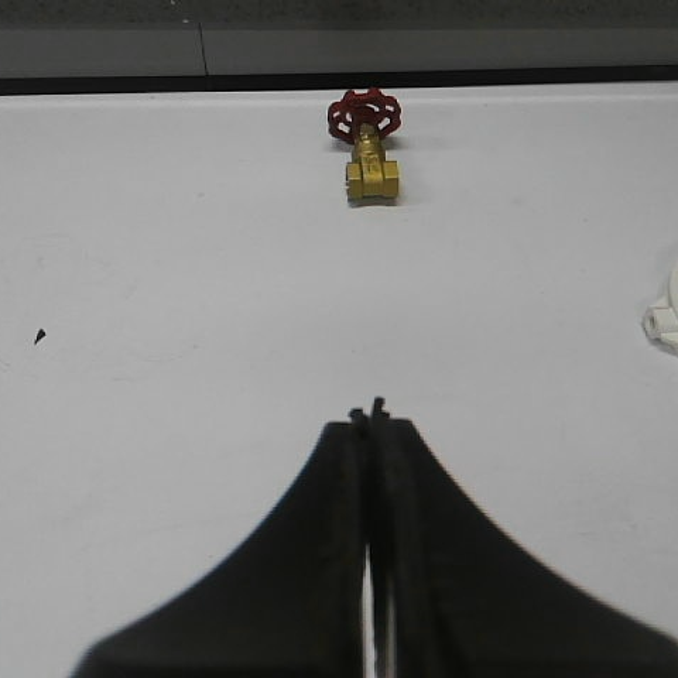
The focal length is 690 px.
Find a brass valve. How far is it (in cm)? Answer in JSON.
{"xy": [365, 119], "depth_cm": 48.2}
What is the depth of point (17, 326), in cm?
39.6
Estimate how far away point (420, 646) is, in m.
0.07
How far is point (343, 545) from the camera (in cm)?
8.0
